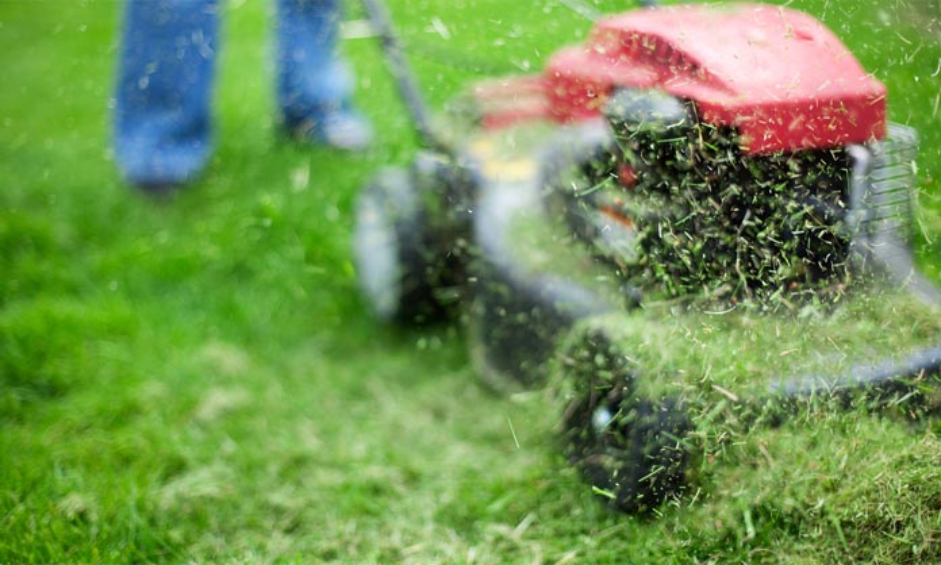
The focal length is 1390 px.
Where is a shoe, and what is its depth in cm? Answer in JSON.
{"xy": [335, 130], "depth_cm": 339.5}
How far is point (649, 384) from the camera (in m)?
2.198
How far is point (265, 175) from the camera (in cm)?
340.1
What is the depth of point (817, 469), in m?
2.164
